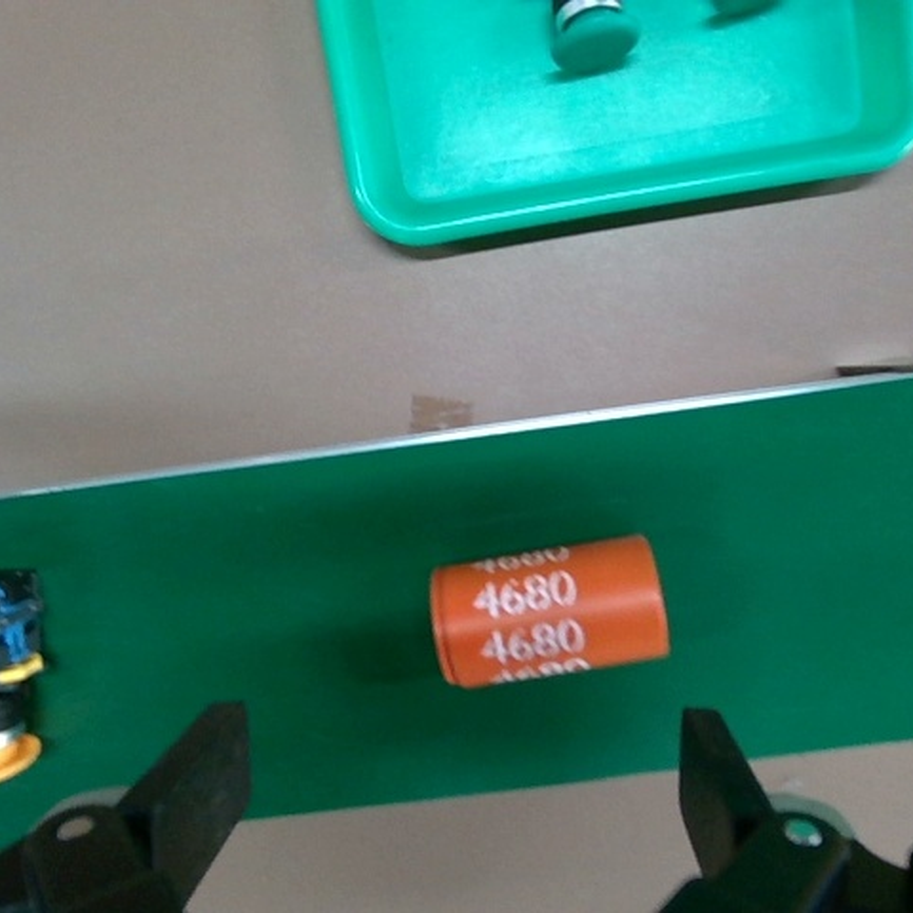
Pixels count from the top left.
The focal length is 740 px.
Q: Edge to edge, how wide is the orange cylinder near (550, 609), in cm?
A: 4.1 cm
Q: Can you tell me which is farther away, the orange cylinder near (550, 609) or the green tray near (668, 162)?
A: the green tray
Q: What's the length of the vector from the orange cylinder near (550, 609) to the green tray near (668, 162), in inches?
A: 8.5 in
